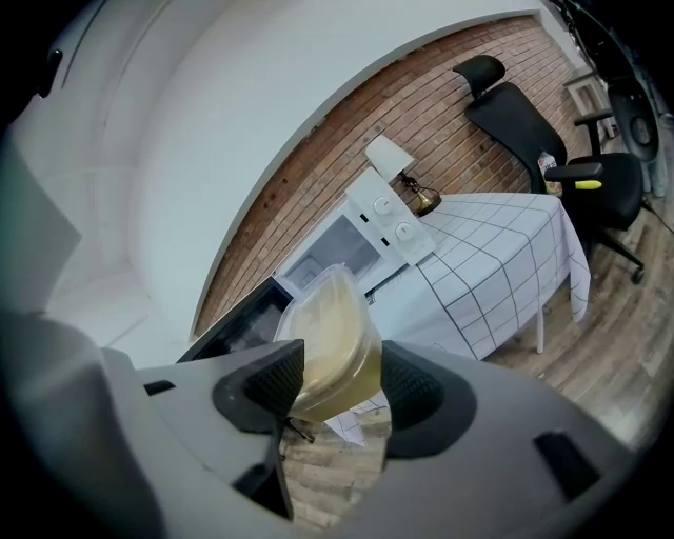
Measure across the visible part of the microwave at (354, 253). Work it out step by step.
True size: about 23.8 cm
Edges: (320, 219), (382, 281)
Size in pixels = sqrt((382 - 320)^2 + (281 - 219)^2) = 88 px
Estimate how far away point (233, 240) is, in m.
1.026
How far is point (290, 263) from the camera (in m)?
0.467
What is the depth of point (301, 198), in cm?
83.5
